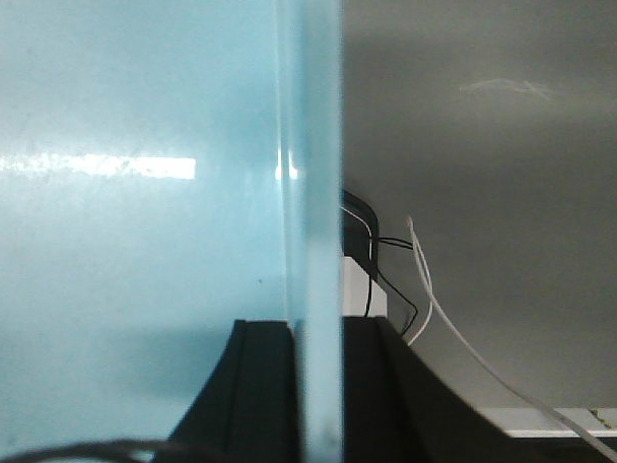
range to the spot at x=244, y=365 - 94 mm.
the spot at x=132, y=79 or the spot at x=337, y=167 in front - The spot at x=337, y=167.
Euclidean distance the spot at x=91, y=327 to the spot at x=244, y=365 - 102 mm.
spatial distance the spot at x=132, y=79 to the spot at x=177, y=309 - 78 mm.
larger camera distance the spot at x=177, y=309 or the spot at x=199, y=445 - The spot at x=177, y=309.
